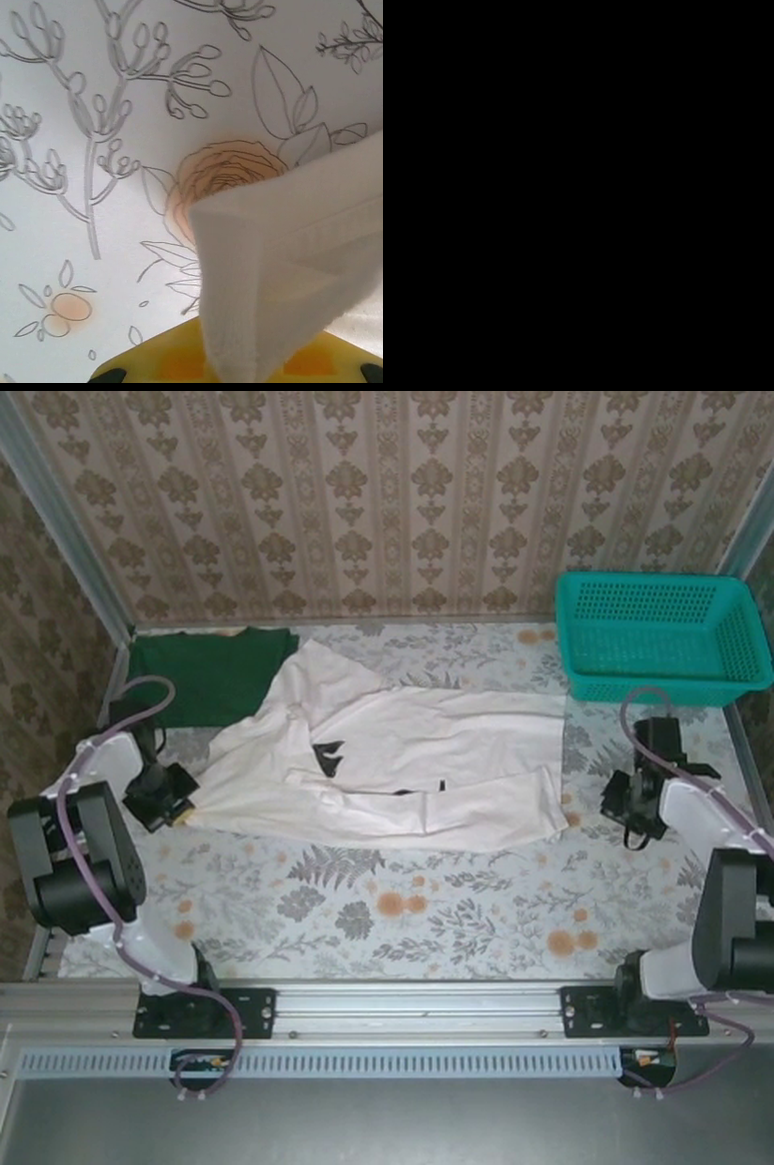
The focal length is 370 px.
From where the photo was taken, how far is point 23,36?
0.097 metres

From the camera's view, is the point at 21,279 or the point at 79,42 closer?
the point at 79,42

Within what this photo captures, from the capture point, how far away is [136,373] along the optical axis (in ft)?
0.209

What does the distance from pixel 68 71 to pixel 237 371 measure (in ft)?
0.272

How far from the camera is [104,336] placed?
0.132m

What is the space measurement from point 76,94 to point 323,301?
9.3cm

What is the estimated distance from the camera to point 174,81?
0.326 ft

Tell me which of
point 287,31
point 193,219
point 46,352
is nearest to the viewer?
point 287,31

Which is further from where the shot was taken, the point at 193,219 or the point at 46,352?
the point at 46,352

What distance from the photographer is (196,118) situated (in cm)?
10.3

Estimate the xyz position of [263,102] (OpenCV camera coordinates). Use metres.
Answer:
(0.020, -0.025, 0.100)

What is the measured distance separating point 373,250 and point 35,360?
0.406ft

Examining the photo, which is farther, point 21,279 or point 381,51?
point 21,279

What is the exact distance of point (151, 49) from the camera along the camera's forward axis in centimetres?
9.6

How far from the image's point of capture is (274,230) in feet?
0.361

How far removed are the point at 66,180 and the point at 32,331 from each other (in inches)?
2.31

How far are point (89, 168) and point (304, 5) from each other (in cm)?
7.4

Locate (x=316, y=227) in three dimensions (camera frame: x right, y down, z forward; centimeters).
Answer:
(3.9, 1.1, 10.9)

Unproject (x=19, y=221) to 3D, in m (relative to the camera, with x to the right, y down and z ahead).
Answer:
(-0.052, 0.009, 0.117)

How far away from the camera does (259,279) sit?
104 millimetres

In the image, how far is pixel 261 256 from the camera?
110 mm

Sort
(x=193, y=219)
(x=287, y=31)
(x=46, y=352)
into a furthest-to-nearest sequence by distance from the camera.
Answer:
(x=46, y=352)
(x=193, y=219)
(x=287, y=31)

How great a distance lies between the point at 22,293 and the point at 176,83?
0.280ft
